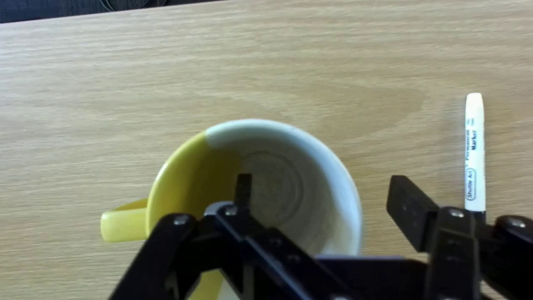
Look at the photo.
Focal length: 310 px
the marker distance to camera (inches) = 9
max dimension of the marker (inches) = 3
